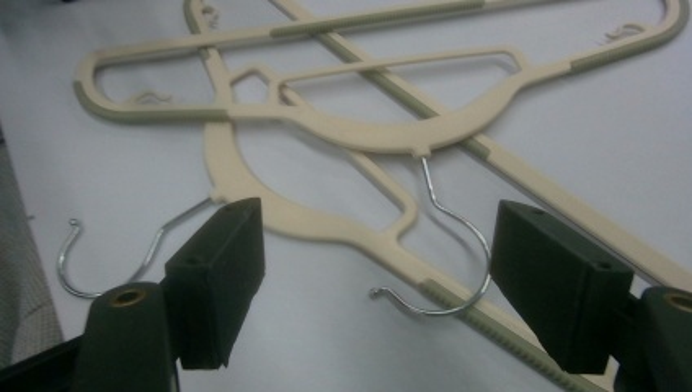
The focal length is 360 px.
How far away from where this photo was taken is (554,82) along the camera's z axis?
0.212 metres

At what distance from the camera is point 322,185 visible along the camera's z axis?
0.184m

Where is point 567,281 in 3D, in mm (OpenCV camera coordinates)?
(46, 18, 74)

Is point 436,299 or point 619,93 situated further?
point 619,93

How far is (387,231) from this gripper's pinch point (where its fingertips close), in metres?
0.054

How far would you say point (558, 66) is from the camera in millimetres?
210

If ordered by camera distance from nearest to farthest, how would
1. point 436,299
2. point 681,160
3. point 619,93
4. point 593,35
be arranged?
point 436,299 < point 681,160 < point 619,93 < point 593,35

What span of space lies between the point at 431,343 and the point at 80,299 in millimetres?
157

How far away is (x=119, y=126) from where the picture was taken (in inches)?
8.48

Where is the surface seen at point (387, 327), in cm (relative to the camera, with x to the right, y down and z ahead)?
(1.7, 5.4, 14.5)

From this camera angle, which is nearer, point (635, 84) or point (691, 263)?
point (691, 263)

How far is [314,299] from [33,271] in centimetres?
13.8

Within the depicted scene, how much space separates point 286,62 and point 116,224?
5.54 inches

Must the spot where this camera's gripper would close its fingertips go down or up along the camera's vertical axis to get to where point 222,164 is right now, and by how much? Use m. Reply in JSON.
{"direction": "up", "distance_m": 0.024}

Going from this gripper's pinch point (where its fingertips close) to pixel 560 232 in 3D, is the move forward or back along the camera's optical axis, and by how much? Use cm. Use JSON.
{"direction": "back", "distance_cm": 3.2}

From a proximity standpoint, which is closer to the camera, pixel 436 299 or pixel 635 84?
pixel 436 299

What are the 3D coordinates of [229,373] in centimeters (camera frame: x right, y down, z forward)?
(-4.6, 7.1, 14.1)

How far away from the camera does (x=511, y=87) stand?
0.201 meters

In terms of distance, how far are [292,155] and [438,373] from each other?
0.126m

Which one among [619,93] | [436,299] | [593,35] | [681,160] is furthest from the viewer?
[593,35]

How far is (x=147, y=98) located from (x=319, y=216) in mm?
146

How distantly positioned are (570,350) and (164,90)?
0.248 meters

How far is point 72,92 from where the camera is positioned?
23.5 centimetres

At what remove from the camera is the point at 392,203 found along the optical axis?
0.176 meters

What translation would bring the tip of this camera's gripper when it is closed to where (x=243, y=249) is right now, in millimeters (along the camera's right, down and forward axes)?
(-34, 6, -26)

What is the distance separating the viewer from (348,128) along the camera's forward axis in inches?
7.50

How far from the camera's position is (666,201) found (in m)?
0.166
